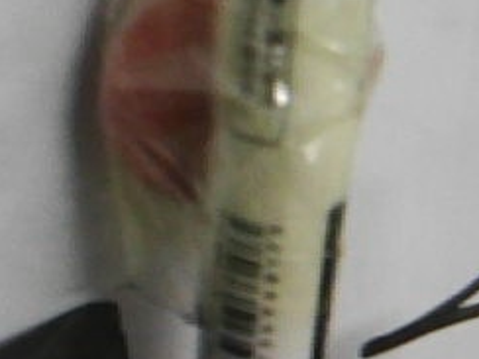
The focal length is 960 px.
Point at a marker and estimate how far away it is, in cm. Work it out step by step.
Pixel: (295, 67)
Edge pixels: (216, 132), (353, 143)
Size in pixels = sqrt((353 - 216)^2 + (143 - 132)^2) = 137 px
Physical size ≈ 1.4 cm
Depth = focal length * physical size / size in pixels = 960 * 1.4 / 137 = 9.8 cm
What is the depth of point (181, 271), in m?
0.103
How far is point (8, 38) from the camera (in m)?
0.097
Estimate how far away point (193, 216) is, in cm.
9.9
